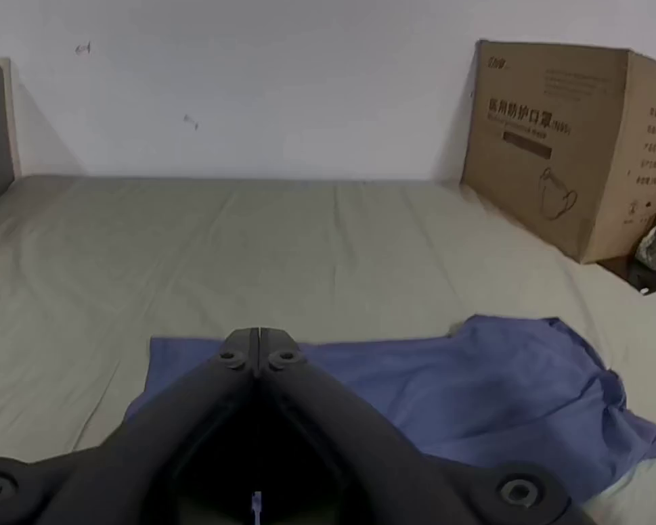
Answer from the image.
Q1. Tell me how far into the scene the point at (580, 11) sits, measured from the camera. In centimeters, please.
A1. 109.8

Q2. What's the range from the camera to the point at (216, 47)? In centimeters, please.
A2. 91.2

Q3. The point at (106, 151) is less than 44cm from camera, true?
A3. no

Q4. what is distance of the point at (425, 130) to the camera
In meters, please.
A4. 1.197

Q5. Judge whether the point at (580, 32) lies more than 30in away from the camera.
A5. yes

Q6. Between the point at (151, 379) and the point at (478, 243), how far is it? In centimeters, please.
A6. 73.1

